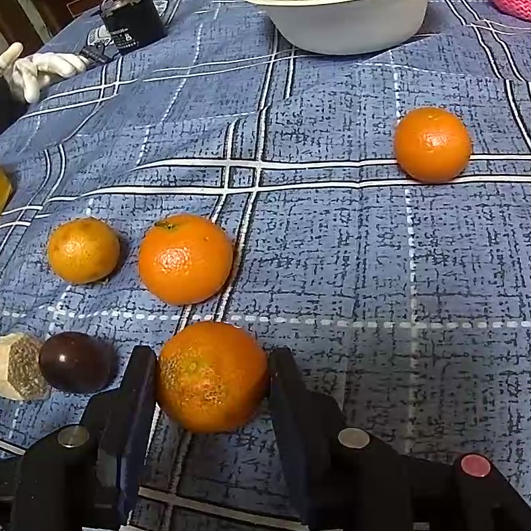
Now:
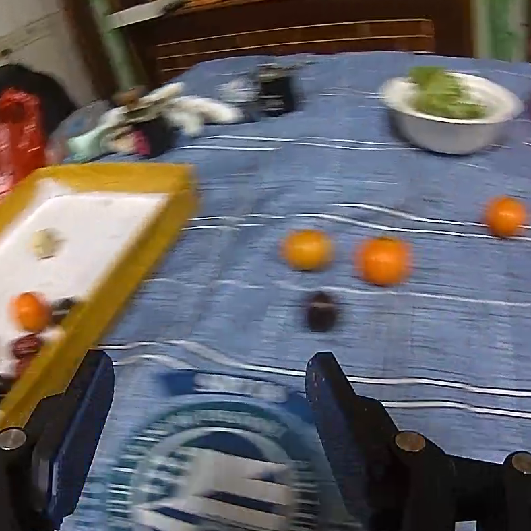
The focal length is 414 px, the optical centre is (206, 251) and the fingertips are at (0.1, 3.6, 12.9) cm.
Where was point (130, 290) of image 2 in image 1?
out of view
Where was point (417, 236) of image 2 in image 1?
[264, 199]
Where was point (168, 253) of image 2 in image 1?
out of view
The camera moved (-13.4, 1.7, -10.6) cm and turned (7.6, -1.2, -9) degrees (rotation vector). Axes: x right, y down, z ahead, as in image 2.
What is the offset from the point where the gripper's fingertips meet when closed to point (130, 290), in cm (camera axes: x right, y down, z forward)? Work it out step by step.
Match in image 1: out of view, so can't triangulate
Depth by eye ~ 31.8 cm
Right of the camera = (x - centre x) * depth / focal length = (130 - 206) * 31.8 / 414 = -5.8 cm
Down from the camera = (y - centre y) * depth / focal length = (290 - 251) * 31.8 / 414 = 3.0 cm
From the fingertips = (right, down, depth) - fingertips = (-5.8, 3.0, 31.8) - (0.1, 3.6, 12.9) = (-5.9, -0.6, 18.9) cm
Between the fingers? no
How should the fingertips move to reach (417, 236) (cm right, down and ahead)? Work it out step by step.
Match in image 1: (264, 199)
Lens distortion: too large to triangulate
Depth by eye ~ 29.5 cm
Right of the camera ~ 16.5 cm
Down from the camera ~ -1.1 cm
From the fingertips = (right, down, depth) - fingertips = (16.5, -1.1, 29.5) - (0.1, 3.6, 12.9) = (16.4, -4.7, 16.6) cm
Between the fingers? no
